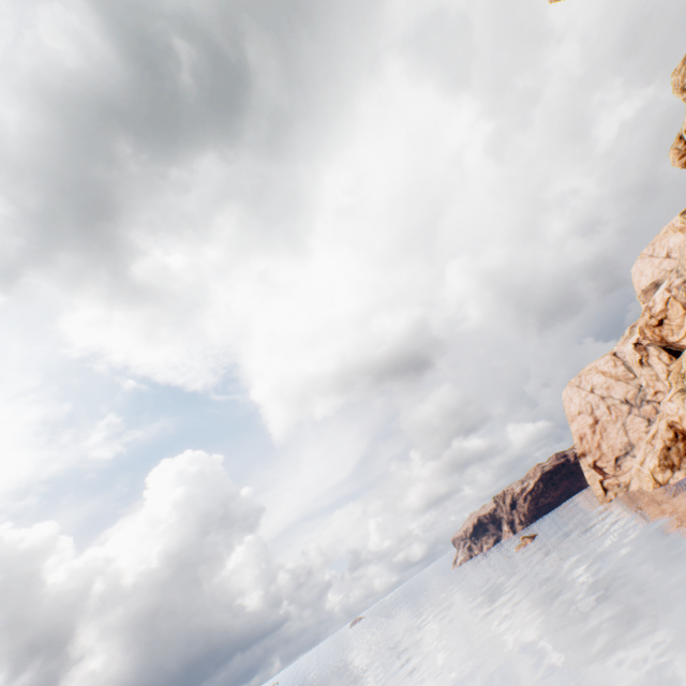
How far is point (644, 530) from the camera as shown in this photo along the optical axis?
48.2 m

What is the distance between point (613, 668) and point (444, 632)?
5376cm

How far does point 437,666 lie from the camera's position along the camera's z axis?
51.9 meters

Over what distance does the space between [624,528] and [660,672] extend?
4122cm

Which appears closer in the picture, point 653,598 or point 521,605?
point 653,598

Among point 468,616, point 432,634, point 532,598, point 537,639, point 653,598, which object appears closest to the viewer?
point 653,598

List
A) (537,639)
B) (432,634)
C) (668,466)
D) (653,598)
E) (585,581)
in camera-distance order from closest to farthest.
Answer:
(653,598), (537,639), (585,581), (668,466), (432,634)

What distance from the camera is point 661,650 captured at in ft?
79.1

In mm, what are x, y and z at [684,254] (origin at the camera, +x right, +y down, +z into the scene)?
(64198, -16629, 64500)

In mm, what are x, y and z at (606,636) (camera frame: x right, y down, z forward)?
(23171, 25814, 30203)

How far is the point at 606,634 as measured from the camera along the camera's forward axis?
3052 centimetres

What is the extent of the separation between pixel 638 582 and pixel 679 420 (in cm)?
4260

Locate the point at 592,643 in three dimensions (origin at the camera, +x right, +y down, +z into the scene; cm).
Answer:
(2216, 2674, 3050)

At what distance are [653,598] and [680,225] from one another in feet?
278

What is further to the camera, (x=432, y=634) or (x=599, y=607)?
(x=432, y=634)

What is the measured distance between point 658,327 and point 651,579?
5358cm

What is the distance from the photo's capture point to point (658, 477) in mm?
63750

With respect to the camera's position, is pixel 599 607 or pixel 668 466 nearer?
pixel 599 607

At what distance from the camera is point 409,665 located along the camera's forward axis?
62.5m

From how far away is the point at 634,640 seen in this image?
88.9 ft

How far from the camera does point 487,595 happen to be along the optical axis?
7362 centimetres

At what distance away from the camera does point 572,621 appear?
121 ft

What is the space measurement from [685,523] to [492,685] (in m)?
29.7
